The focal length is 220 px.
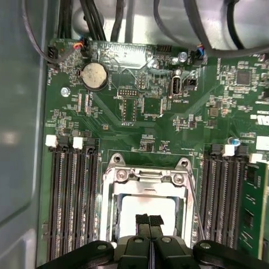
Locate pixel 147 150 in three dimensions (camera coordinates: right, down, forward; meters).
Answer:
(0.011, 0.013, 0.184)

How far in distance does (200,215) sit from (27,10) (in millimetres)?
201

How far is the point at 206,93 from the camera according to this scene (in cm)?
18.4

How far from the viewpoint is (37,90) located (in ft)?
0.575

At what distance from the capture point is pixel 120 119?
0.603 ft

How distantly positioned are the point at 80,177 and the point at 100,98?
6.7 cm

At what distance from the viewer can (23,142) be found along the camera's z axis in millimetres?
159

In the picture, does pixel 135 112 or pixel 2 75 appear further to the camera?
pixel 135 112

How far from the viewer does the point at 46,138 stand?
16.6 centimetres

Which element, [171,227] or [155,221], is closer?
[155,221]

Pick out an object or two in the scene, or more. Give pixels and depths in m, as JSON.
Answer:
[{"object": "cpu cover", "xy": [146, 177], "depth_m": 0.178}]

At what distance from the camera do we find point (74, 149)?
0.173 meters

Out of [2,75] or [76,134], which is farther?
[76,134]

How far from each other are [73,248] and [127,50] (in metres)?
0.170

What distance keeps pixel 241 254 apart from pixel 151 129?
0.109 metres

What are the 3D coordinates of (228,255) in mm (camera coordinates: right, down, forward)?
(42, 54, 98)

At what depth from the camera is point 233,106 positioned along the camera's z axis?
0.184 m

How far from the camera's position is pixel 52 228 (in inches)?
7.19
